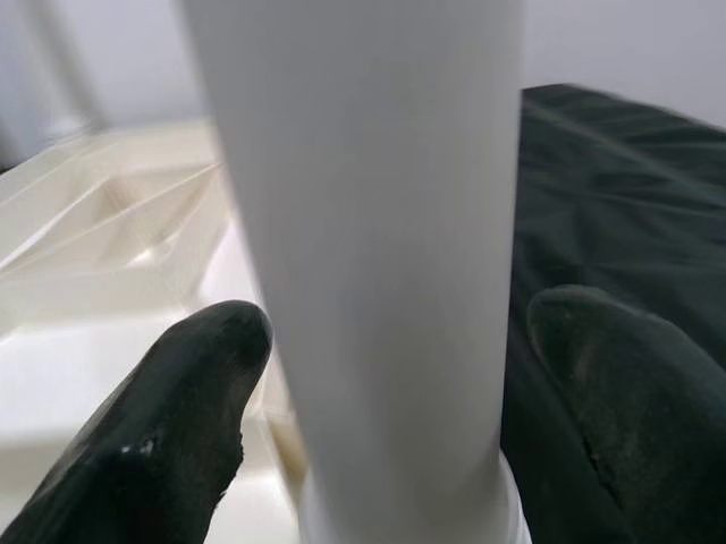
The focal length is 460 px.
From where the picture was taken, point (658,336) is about 7.3 cm away.
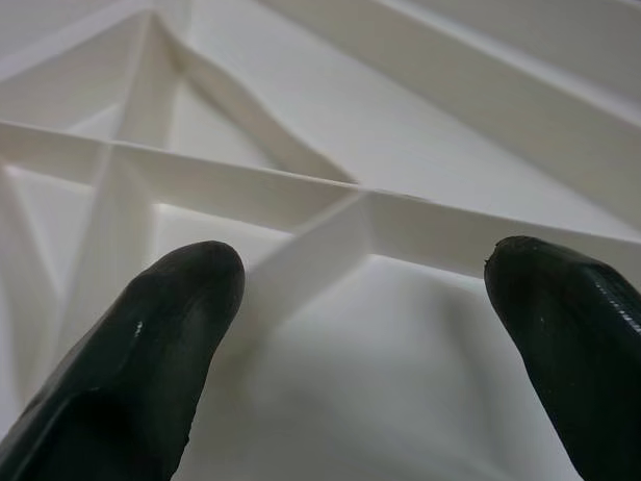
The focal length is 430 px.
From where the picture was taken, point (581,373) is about 6.5 cm away.
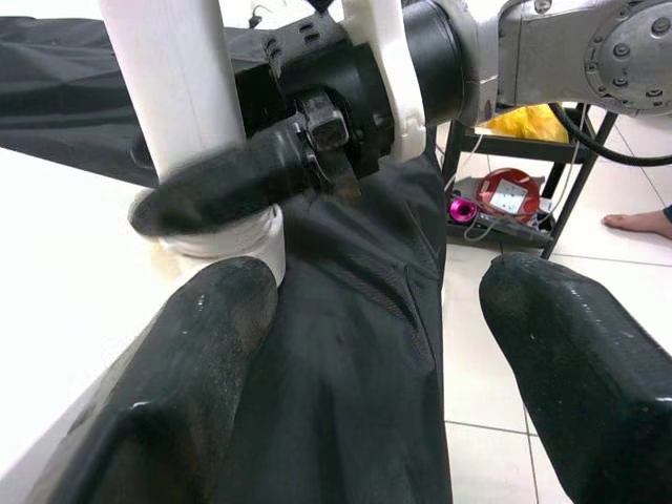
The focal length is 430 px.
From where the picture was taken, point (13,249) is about 20.3 cm away.
